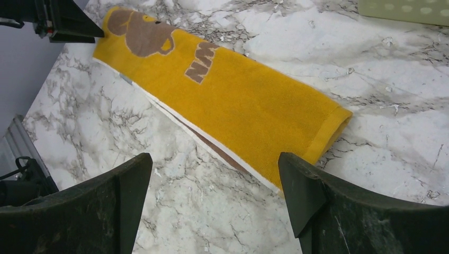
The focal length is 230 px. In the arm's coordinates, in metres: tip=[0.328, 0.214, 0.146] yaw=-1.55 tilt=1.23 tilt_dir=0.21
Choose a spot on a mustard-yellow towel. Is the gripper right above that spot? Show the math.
Mustard-yellow towel: pixel (256, 115)
Going straight down, the gripper lands at: (270, 174)
Gap right in the picture ~ -0.012 m
Gap up in the picture ~ 0.072 m
Picture right, in the arm's axes = (cos(yaw), sin(yaw)) = (cos(-1.55), sin(-1.55)) = (0.021, -1.000)
Picture up, in the arm's axes = (-sin(yaw), cos(yaw)) = (1.000, 0.021)
Move = gap right * picture right + gap up * picture up = -0.012 * (0.021, -1.000) + 0.072 * (1.000, 0.021) = (0.072, 0.014) m
Target = tip + move = (0.328, 0.214) + (0.072, 0.014) = (0.400, 0.228) m
Length of the move = sqrt(0.072**2 + 0.014**2) = 0.073 m
Lined up (within 0.02 m)? 0.073 >= 0.02, so no
